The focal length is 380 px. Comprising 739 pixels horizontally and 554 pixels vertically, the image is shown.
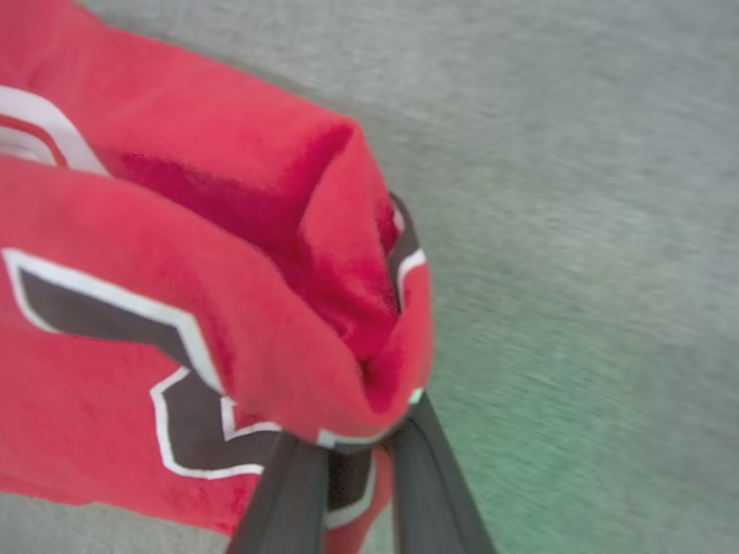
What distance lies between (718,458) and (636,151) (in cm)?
8.8

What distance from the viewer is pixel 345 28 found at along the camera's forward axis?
11.6 cm

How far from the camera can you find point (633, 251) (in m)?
0.107

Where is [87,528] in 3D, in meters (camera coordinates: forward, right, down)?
(0.134, -0.106, 0.095)

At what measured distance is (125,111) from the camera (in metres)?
0.108

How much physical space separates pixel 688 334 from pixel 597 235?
3.6 centimetres

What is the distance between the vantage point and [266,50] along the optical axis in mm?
119

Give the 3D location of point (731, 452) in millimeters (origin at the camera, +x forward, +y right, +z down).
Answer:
(104, 100, 48)

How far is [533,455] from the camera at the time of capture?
0.110 meters

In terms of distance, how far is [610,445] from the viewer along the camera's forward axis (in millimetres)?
107

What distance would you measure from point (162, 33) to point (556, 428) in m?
0.176

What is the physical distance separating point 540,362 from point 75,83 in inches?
6.44

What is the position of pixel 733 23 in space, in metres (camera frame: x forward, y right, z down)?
(0.107, 0.106, -0.074)

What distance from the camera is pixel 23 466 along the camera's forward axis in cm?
11.6

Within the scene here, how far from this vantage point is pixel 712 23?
0.353ft

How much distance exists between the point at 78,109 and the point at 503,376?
0.152 metres

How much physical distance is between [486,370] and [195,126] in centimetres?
10.7

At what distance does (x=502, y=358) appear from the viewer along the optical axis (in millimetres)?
110
